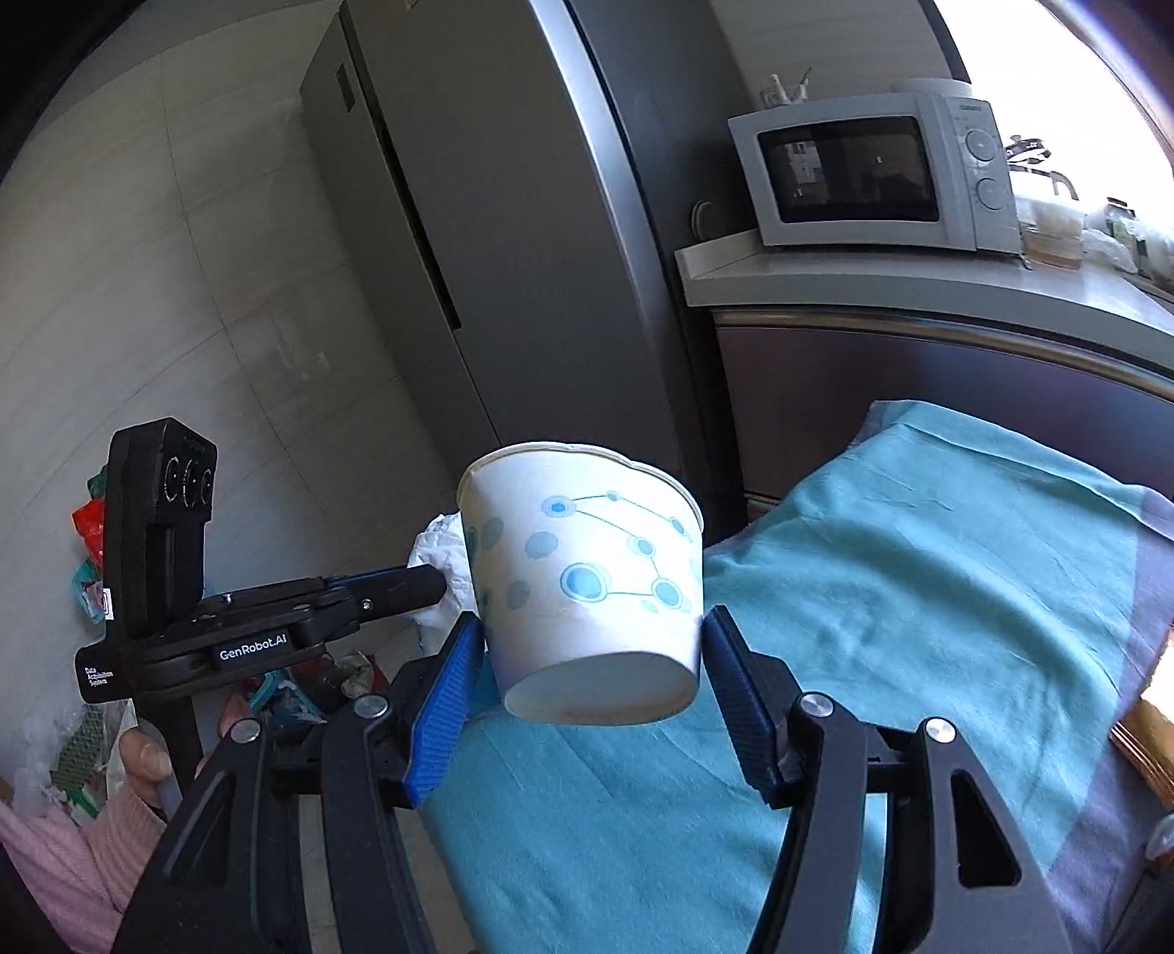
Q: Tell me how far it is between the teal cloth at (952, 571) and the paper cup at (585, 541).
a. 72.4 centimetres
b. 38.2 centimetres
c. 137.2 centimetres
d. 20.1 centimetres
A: d
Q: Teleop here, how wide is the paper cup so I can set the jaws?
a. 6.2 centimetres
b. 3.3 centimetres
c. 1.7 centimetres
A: a
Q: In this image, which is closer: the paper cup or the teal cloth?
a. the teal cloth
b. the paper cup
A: b
